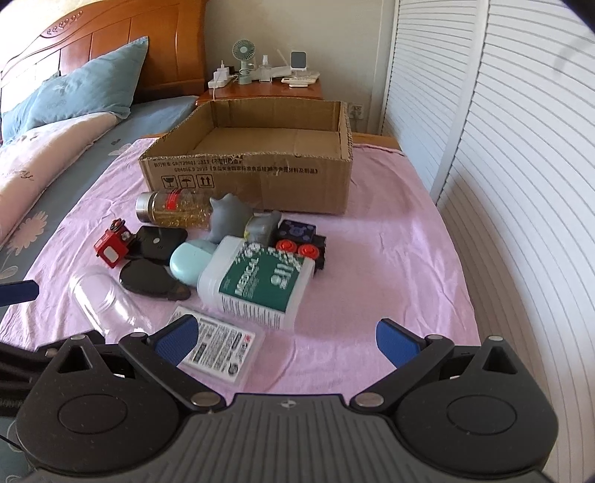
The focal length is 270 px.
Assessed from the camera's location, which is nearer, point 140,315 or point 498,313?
point 140,315

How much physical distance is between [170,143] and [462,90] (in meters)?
0.62

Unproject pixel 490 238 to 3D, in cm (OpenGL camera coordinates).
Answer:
(39.1, 3.3, -43.3)

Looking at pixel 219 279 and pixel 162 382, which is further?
pixel 219 279

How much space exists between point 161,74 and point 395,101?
3.412ft

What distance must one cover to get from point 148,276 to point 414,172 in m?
0.41

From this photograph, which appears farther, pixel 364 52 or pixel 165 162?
pixel 364 52

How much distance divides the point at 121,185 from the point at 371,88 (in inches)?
49.25

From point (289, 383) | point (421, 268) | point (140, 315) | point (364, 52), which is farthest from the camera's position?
point (364, 52)

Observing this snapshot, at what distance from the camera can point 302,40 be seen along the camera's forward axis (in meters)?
0.99

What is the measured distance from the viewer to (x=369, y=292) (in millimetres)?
254

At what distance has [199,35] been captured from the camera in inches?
32.96

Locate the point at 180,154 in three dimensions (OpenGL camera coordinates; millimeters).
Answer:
(-166, 156, -383)

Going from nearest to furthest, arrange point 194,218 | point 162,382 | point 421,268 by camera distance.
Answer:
point 162,382 → point 421,268 → point 194,218

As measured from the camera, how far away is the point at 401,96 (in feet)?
3.09

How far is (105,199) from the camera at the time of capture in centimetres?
36.5

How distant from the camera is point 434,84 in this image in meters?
0.65

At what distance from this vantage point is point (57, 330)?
0.21 meters

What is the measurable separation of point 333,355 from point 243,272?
0.324ft

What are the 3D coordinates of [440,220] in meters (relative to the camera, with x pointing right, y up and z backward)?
(0.200, 0.046, -0.326)

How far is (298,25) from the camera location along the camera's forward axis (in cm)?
93.5

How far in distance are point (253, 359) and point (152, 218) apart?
0.20 metres

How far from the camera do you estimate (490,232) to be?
0.44 metres
